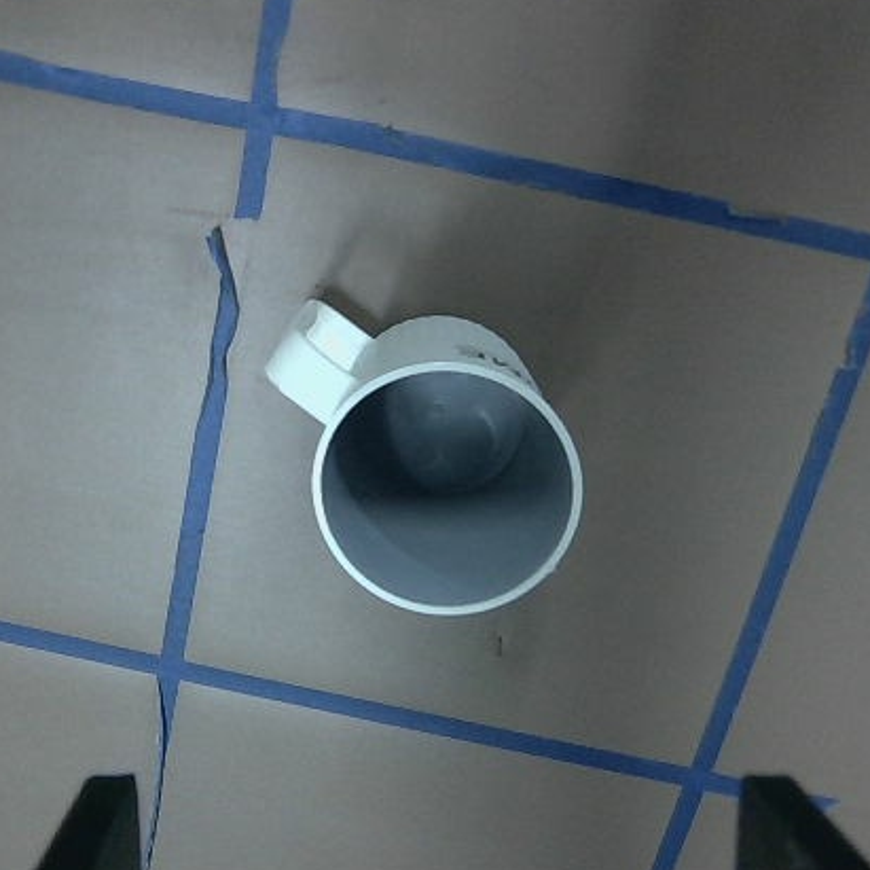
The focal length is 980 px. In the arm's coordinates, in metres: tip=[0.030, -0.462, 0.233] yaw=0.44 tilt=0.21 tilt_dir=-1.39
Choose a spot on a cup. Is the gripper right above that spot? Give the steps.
Cup: at (445, 468)
Where the gripper would land: (417, 404)
Offset right in the image ≈ 0.012 m
Offset up in the image ≈ -0.027 m
Image right, in the arm's axes = (cos(yaw), sin(yaw)) = (cos(0.44), sin(0.44)) = (0.905, 0.426)
Image up, in the arm's axes = (-sin(yaw), cos(yaw)) = (-0.426, 0.905)
Move = offset right · image right + offset up · image up = 0.012 · (0.905, 0.426) + (-0.027) · (-0.426, 0.905) = (0.022, -0.019) m
New position = tip + move = (0.030, -0.462) + (0.022, -0.019) = (0.052, -0.481) m
Distance to move = √(0.022² + (-0.019)²) = 0.029 m
Lined up (within 0.02 m)? 0.029 ≥ 0.02, so no
